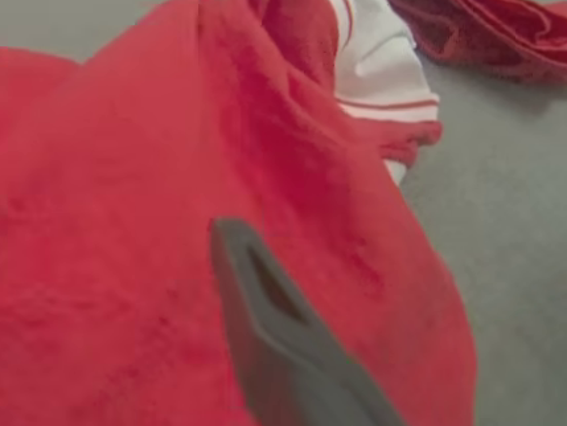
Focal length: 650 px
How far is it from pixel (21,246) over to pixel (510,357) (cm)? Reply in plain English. That's roughly 22 centimeters.
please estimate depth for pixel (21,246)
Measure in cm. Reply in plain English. Around 17 centimeters.
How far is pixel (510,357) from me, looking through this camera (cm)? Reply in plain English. Estimated at 31 centimeters.
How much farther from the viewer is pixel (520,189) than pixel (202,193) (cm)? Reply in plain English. Approximately 18 centimeters.
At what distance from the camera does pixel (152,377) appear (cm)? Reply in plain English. About 18 centimeters from the camera.
